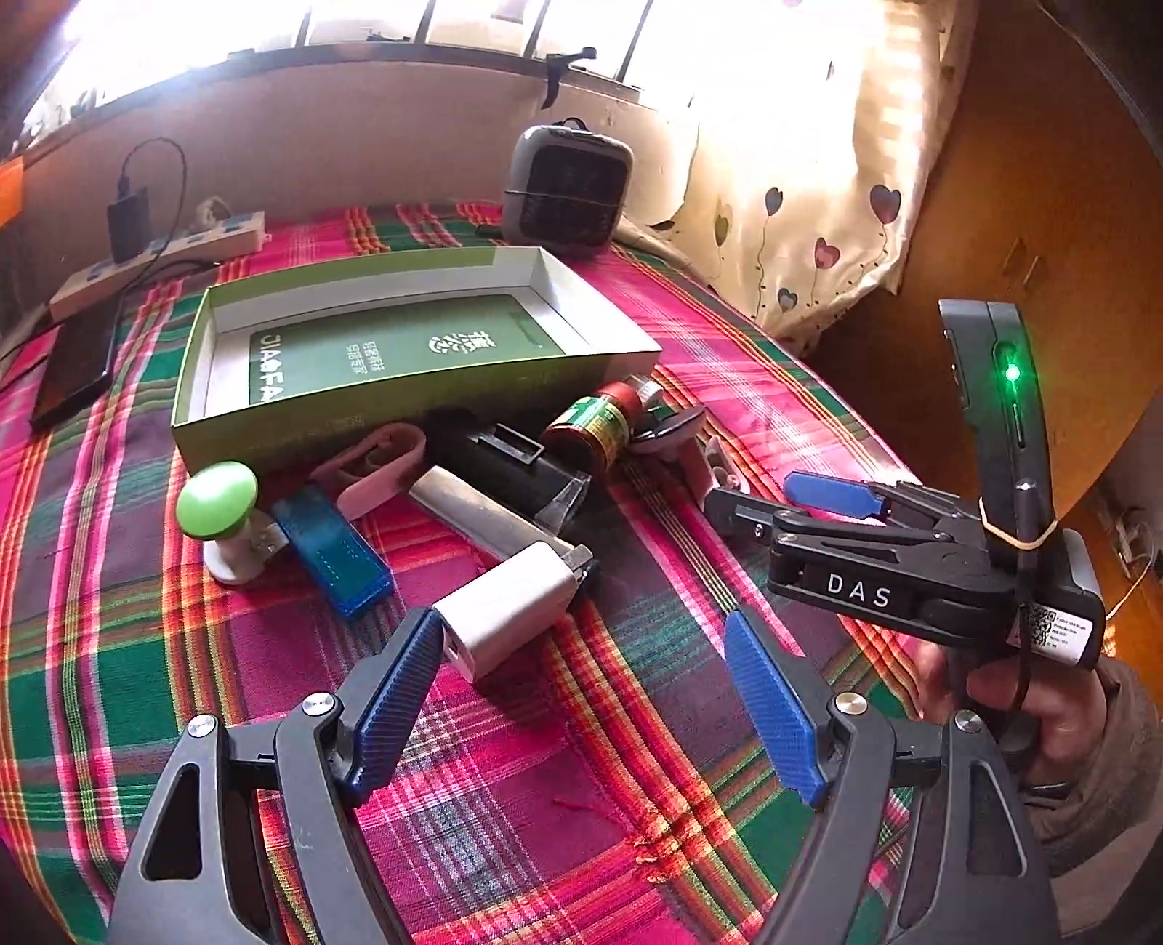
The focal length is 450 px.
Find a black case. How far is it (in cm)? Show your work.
Position in the image: (503, 466)
Opposite edges: (453, 432), (577, 510)
Size in the image = √((577 − 453)² + (510 − 432)²) = 146 px
Actual size ≈ 6.0 cm
Depth = focal length × actual size / size in the image = 450 × 6.0 / 146 = 18.5 cm
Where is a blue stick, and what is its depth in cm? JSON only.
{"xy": [336, 547], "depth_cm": 13.5}
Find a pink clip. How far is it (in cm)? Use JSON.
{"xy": [376, 466], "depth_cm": 16.3}
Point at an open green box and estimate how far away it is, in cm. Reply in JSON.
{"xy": [407, 350], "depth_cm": 23.1}
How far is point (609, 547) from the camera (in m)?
0.184
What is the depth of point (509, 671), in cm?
13.9
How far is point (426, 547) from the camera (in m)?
0.160
